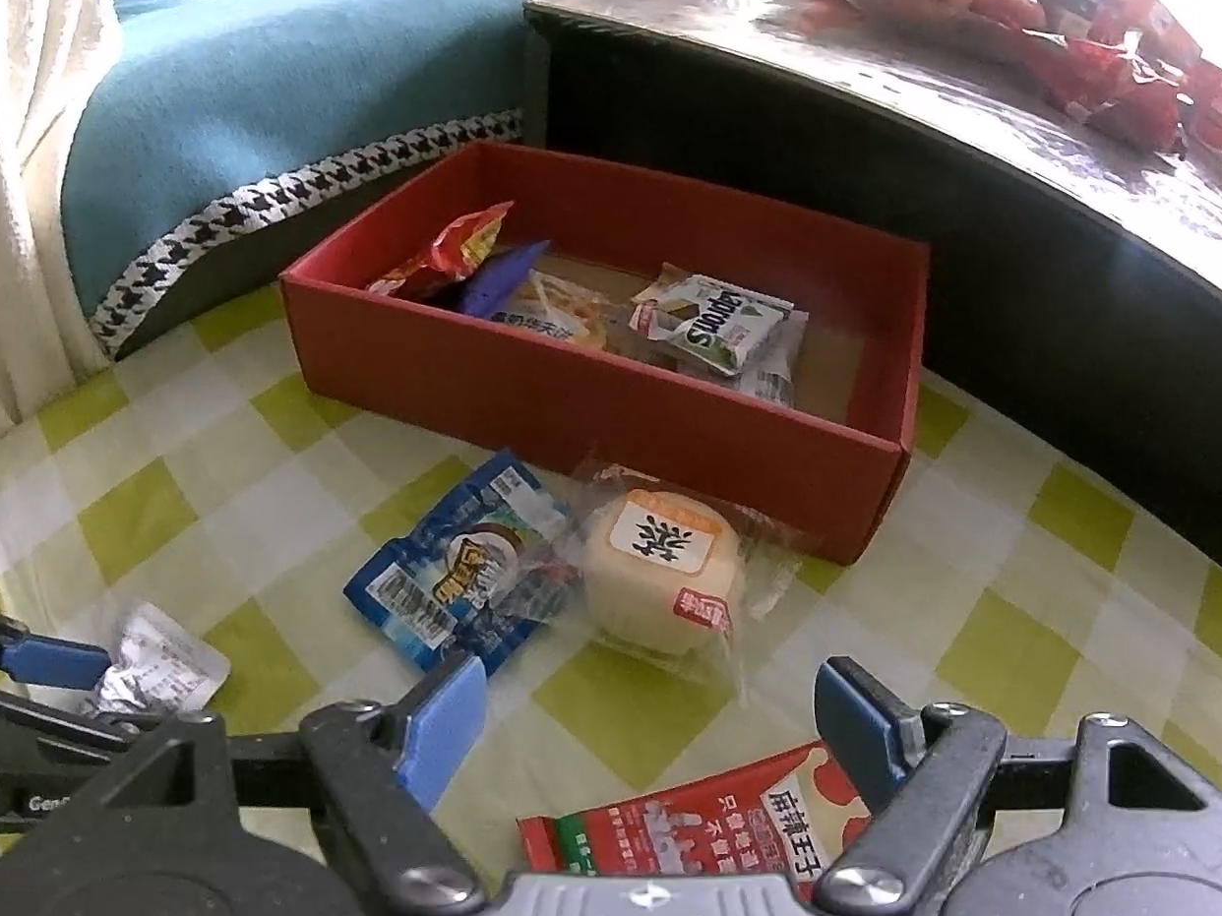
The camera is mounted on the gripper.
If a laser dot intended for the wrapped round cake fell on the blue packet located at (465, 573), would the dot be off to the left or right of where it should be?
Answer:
Left
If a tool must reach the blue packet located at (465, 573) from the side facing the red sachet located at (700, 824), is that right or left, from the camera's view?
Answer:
Right
